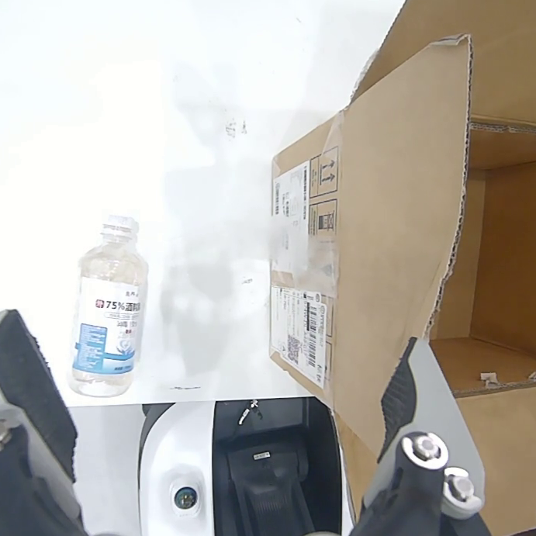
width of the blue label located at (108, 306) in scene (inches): 2.3
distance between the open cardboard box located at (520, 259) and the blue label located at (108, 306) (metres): 0.480
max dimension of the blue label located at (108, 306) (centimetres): 9.1
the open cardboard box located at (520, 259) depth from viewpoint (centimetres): 43.1
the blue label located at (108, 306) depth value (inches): 13.8
